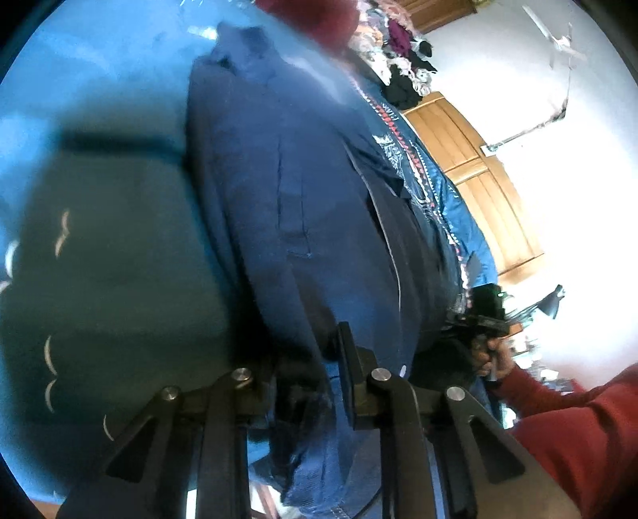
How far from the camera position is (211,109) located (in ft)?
0.420

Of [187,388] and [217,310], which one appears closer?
[187,388]

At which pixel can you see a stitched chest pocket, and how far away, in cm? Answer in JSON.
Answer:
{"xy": [287, 192], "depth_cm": 15.9}

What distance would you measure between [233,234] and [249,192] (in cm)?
2.7

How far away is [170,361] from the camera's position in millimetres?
77

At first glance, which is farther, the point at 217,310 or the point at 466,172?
the point at 466,172

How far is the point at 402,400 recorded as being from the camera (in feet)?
0.209

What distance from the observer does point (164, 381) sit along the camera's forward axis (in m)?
0.072

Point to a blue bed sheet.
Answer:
(100, 80)

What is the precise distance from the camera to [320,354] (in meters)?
0.112

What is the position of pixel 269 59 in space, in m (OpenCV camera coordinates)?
(-0.071, -0.300, 0.255)

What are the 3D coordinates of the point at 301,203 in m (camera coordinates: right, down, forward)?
(-0.012, -0.045, 0.168)

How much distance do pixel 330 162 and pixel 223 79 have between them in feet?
0.451

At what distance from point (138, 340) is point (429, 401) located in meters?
0.104

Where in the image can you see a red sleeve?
(546, 403)

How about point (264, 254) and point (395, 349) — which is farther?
point (395, 349)

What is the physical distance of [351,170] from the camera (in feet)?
0.940

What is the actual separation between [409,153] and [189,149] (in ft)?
3.576

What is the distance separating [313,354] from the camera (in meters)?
0.109

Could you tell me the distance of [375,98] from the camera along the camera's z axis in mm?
1195
